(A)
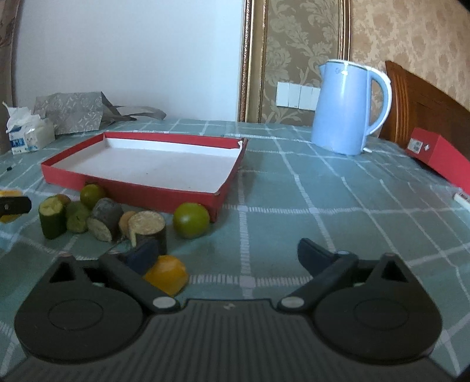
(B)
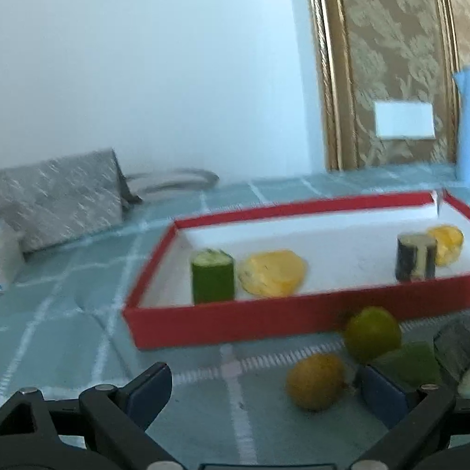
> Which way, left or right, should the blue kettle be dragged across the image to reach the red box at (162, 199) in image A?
left
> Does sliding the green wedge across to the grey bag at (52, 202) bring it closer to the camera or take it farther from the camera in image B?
farther
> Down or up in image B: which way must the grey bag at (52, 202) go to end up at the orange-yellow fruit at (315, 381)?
down
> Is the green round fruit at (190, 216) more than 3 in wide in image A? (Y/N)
N.
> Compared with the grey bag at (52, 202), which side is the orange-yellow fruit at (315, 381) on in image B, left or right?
right
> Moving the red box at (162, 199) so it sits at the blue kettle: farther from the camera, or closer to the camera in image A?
farther
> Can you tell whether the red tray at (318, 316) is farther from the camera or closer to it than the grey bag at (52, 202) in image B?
closer
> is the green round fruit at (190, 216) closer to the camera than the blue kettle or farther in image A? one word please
closer
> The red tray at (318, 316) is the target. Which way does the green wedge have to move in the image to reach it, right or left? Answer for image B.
left
